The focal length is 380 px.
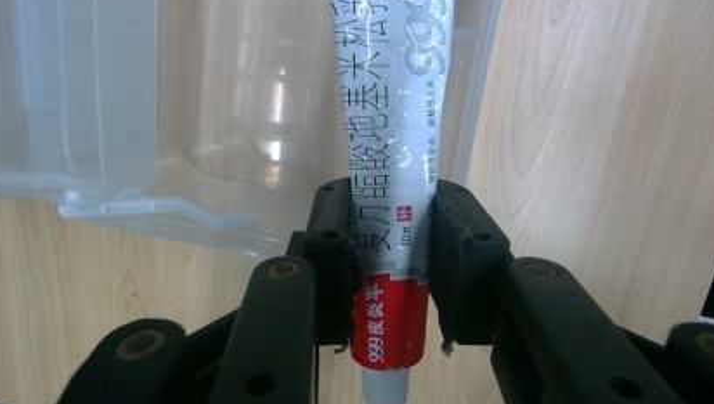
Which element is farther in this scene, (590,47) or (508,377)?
(590,47)

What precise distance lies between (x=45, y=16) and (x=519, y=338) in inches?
13.77

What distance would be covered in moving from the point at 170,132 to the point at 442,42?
0.239 metres

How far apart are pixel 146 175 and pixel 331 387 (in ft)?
0.706

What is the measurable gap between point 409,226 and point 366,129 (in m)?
0.026

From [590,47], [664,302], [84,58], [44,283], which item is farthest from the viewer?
[44,283]

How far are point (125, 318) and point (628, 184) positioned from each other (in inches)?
15.11

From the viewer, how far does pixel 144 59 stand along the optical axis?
0.842 ft

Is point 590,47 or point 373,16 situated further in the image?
point 590,47

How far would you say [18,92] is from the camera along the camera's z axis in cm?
27.9

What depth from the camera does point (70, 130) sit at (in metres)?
0.279

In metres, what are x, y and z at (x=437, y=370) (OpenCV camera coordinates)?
(0.059, 0.124, 0.277)

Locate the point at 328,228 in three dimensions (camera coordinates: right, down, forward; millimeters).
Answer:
(-6, 6, 82)

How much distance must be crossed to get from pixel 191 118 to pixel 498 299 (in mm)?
247

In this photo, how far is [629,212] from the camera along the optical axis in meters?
0.231

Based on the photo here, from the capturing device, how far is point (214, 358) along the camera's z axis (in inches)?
2.66

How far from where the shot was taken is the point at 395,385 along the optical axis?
10.9 centimetres

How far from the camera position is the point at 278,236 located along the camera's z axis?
273mm

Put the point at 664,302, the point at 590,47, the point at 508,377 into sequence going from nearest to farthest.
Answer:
the point at 508,377 → the point at 590,47 → the point at 664,302

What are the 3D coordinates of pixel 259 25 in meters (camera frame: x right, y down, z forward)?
(-0.063, -0.114, 0.240)

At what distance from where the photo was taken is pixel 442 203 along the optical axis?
0.301 ft

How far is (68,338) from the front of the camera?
32.7cm

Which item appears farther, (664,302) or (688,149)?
(664,302)
